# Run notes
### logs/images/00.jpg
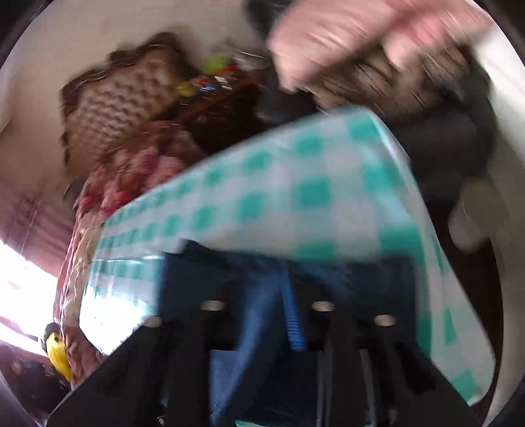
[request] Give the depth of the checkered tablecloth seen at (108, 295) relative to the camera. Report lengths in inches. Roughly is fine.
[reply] 19 inches
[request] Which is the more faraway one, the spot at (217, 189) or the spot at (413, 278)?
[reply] The spot at (217, 189)
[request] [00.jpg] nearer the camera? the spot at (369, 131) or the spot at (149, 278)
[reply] The spot at (369, 131)
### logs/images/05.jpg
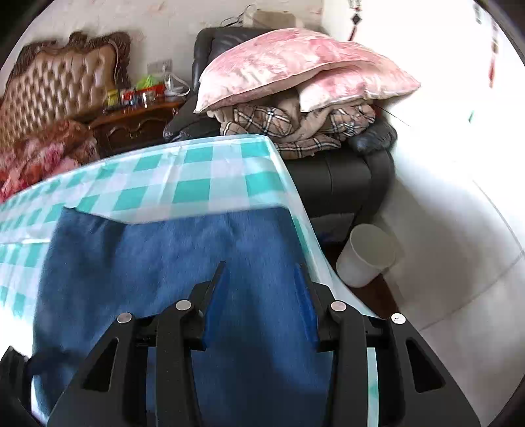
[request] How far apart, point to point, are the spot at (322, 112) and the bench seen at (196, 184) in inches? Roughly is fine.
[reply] 20 inches
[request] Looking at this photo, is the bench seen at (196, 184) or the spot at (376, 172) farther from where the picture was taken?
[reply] The spot at (376, 172)
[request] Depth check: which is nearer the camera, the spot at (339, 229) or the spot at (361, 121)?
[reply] The spot at (361, 121)
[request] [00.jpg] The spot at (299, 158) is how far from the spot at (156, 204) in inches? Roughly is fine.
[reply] 17 inches
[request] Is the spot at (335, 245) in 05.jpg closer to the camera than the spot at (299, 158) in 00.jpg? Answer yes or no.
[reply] No
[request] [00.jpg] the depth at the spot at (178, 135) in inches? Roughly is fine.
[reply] 44 inches
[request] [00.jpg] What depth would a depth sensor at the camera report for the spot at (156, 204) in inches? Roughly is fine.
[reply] 21 inches
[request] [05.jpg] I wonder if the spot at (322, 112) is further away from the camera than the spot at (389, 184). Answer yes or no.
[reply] No
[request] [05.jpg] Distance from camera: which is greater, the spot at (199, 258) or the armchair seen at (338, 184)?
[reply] The armchair seen at (338, 184)
